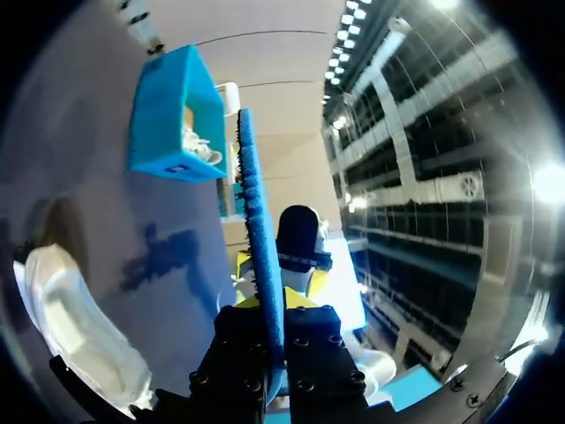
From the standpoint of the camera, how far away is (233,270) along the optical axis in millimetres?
2134

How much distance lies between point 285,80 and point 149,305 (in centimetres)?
247.7

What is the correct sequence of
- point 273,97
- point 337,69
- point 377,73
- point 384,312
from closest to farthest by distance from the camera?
1. point 273,97
2. point 377,73
3. point 337,69
4. point 384,312

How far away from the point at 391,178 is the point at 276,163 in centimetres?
377.2

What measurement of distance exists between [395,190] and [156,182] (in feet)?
17.503

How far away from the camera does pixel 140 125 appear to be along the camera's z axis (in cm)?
27.1

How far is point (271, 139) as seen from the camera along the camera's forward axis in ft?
8.251

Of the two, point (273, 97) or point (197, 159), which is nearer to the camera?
point (197, 159)

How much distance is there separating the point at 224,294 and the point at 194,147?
0.673 meters

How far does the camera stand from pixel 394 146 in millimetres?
4093

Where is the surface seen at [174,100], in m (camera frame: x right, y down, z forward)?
(-0.208, -0.227, 0.269)

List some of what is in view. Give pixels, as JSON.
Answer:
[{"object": "shoe", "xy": [71, 326]}, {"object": "insole", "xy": [259, 265]}]

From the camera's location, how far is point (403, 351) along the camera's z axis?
12.672ft

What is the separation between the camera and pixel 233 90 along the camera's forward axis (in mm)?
1832

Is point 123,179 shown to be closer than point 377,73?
Yes

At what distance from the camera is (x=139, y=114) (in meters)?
0.269

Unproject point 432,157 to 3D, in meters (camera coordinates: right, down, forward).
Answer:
(3.461, -1.345, 3.061)

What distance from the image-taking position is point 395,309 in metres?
4.517
